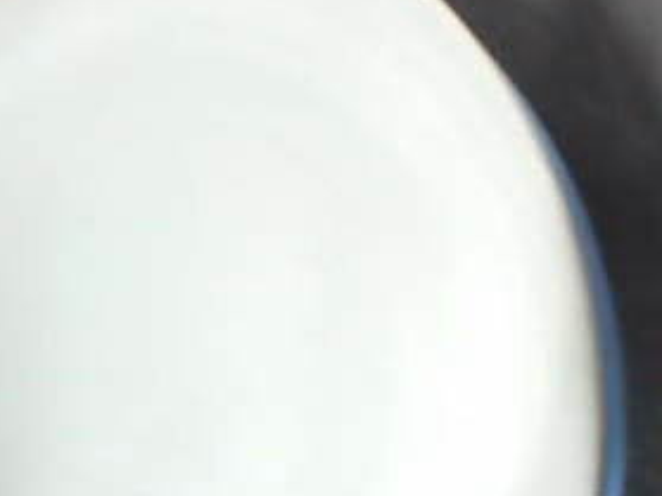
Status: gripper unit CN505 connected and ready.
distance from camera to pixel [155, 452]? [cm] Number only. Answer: 23.2
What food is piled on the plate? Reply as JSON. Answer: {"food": null, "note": "no food is visible on the plate"}
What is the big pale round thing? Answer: It looks like a white plate.
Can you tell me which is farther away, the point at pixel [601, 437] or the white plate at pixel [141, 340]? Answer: white plate
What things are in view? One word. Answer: Plate
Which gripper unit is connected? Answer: Unit CN505
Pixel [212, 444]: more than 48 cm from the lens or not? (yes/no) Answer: No.
